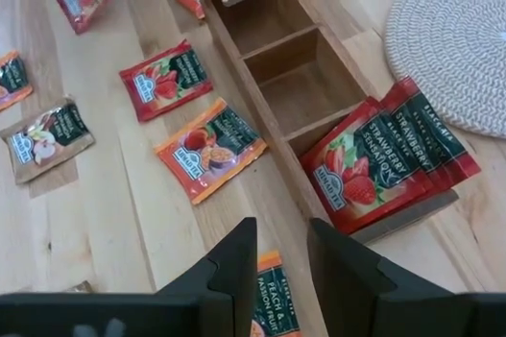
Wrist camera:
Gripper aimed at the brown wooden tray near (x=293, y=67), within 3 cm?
No
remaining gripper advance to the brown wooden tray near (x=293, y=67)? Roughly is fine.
19 cm more.
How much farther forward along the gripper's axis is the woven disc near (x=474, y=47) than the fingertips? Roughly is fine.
19 cm in the pointing direction.
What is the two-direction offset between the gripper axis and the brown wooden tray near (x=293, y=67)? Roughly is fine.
Move 3 cm to the right and 5 cm up.
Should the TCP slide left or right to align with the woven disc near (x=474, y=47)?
For the woven disc near (x=474, y=47), it's right.
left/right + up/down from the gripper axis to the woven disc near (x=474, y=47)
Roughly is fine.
The sideways and vertical offset from the gripper's axis to the woven disc near (x=474, y=47) is 18 cm to the right and 7 cm up.
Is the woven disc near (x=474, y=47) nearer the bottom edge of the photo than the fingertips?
No.
